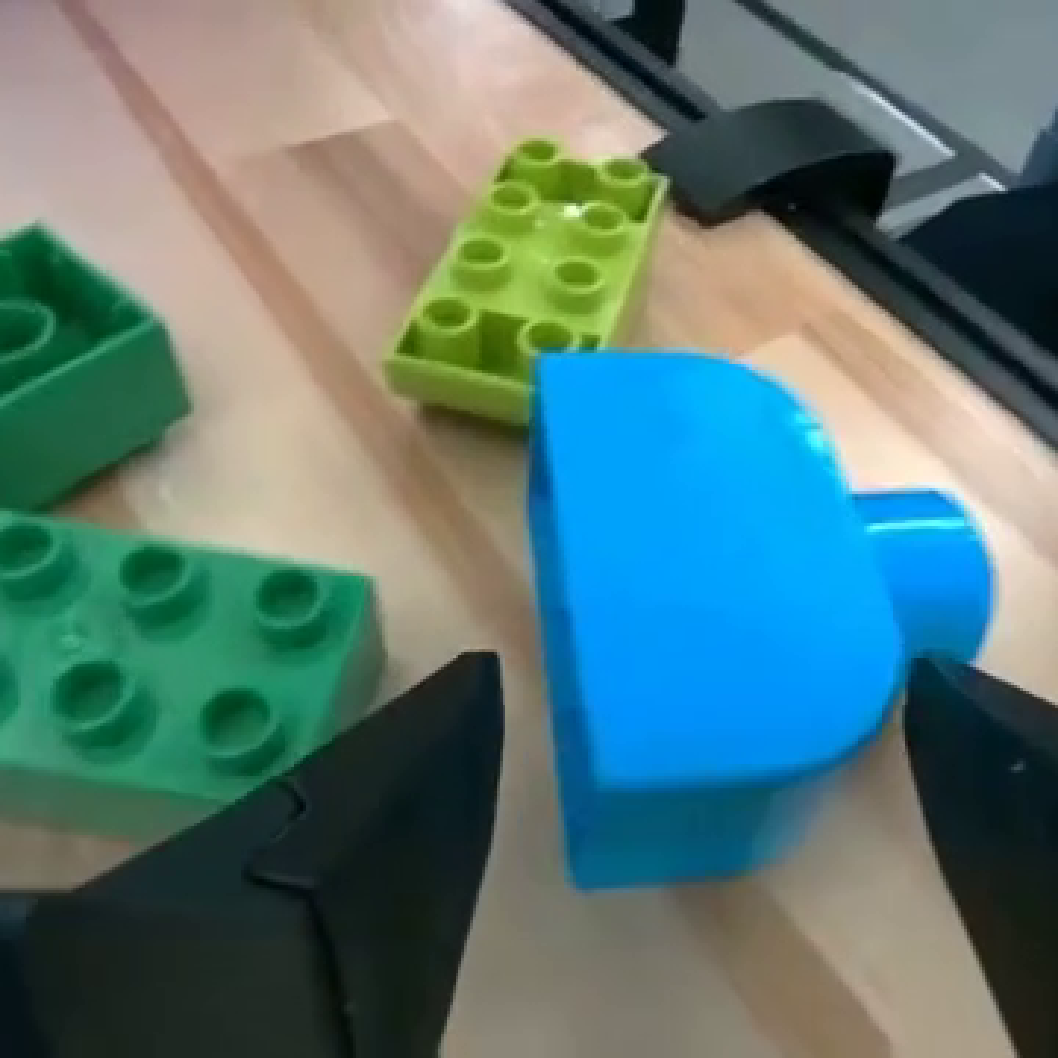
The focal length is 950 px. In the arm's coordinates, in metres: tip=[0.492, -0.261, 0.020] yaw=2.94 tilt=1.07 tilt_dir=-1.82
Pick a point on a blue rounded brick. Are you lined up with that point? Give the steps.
Blue rounded brick: pixel (712, 618)
Where the gripper would land if lowered vertically: (716, 704)
Offset right in the image ~ -0.002 m
Offset up in the image ~ 0.004 m
Image right, in the arm's axes = (cos(yaw), sin(yaw)) = (cos(2.94), sin(2.94)) = (-0.980, 0.200)
Image up, in the arm's axes = (-sin(yaw), cos(yaw)) = (-0.200, -0.980)
Move = offset right * image right + offset up * image up = -0.002 * (-0.980, 0.200) + 0.004 * (-0.200, -0.980) = (0.001, -0.004) m
Target = tip + move = (0.492, -0.261) + (0.001, -0.004) = (0.493, -0.265) m
Distance to move = sqrt(0.001**2 + (-0.004)**2) = 0.004 m
Lined up (within 0.02 m)? 0.004 < 0.02, so yes
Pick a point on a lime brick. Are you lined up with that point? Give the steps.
Lime brick: pixel (530, 265)
Where the gripper would land if lowered vertically: (716, 704)
Offset right in the image ~ -0.026 m
Offset up in the image ~ 0.083 m
Image right, in the arm's axes = (cos(yaw), sin(yaw)) = (cos(2.94), sin(2.94)) = (-0.980, 0.200)
Image up, in the arm's axes = (-sin(yaw), cos(yaw)) = (-0.200, -0.980)
Move = offset right * image right + offset up * image up = -0.026 * (-0.980, 0.200) + 0.083 * (-0.200, -0.980) = (0.009, -0.087) m
Target = tip + move = (0.492, -0.261) + (0.009, -0.087) = (0.501, -0.348) m
Distance to move = sqrt(0.009**2 + (-0.087)**2) = 0.087 m
Lined up (within 0.02 m)? 0.087 >= 0.02, so no
